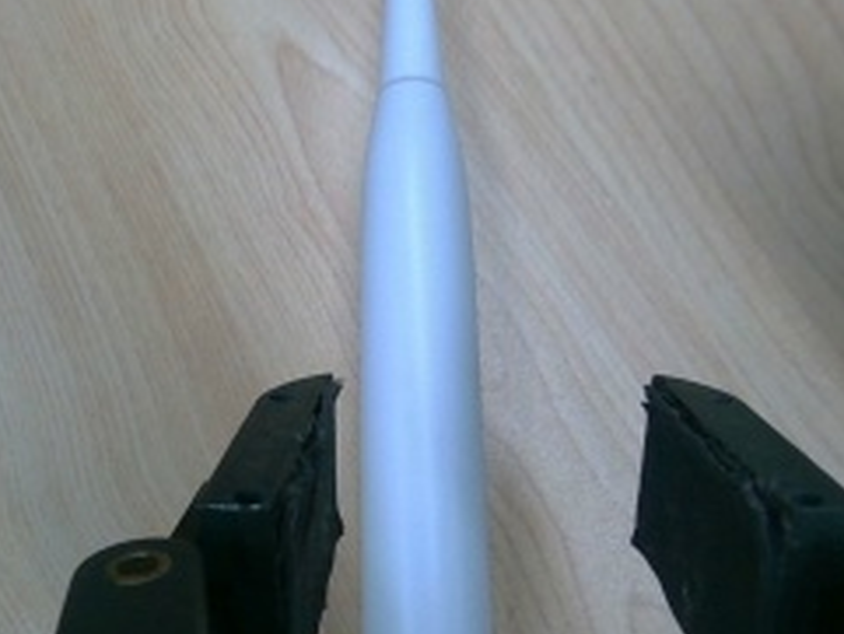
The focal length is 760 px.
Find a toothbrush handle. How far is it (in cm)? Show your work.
Location: (425, 422)
Edges: (363, 386), (479, 384)
Span in pixels = √((479 − 363)² + (386 − 384)²) = 116 px
True span ≈ 2.3 cm
Depth = focal length × true span ÷ span in pixels = 760 × 2.3 ÷ 116 = 15.1 cm
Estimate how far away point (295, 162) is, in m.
0.183
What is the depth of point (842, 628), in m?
0.069
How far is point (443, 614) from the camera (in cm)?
13.8
